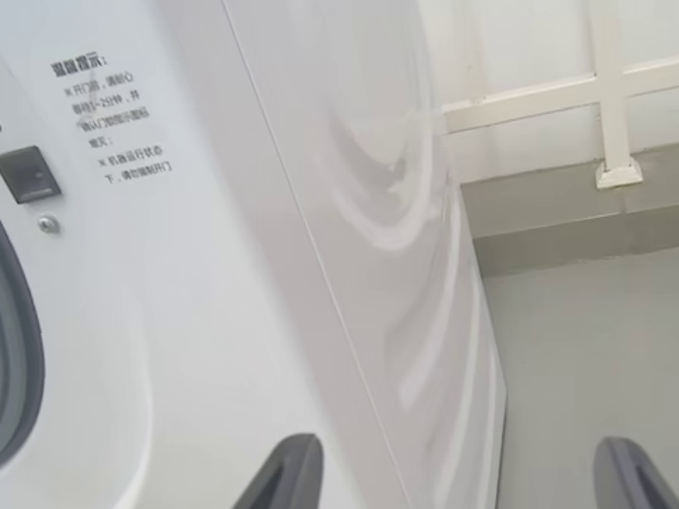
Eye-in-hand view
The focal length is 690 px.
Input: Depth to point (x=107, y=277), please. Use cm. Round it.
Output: Depth: 32 cm.
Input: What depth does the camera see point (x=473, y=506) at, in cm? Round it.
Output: I'd say 55 cm.
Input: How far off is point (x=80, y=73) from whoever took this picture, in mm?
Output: I'd estimate 276 mm.
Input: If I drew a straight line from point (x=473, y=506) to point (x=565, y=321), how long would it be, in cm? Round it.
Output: Close to 45 cm.
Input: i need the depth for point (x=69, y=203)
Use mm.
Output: 323 mm.
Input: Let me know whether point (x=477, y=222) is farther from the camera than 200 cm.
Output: no
